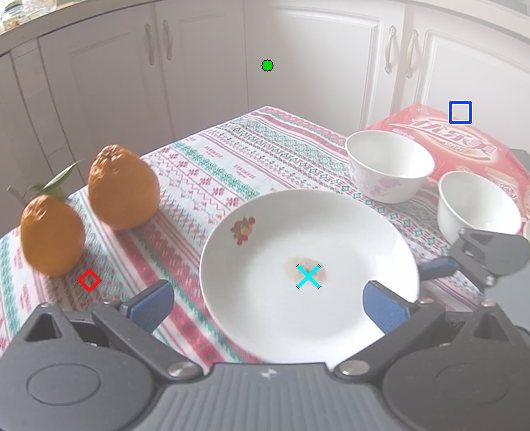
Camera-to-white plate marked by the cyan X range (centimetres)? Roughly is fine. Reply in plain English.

That's 26 centimeters.

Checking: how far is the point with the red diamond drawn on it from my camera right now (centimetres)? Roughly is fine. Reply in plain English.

It's 25 centimeters away.

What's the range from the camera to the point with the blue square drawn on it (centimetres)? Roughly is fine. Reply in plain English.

Maybe 62 centimeters.

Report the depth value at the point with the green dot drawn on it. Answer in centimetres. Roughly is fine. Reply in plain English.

I'd estimate 103 centimeters.

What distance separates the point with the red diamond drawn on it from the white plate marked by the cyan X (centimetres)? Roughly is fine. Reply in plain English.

About 21 centimeters apart.

